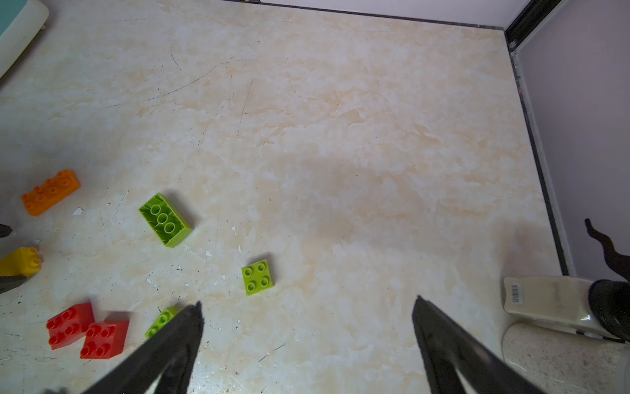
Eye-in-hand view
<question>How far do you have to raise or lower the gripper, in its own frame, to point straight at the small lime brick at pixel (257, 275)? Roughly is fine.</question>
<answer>Down by 12 centimeters.</answer>
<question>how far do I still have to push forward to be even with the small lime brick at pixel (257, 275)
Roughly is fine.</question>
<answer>Approximately 13 centimeters.</answer>
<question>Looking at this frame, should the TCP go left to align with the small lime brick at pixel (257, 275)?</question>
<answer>yes</answer>
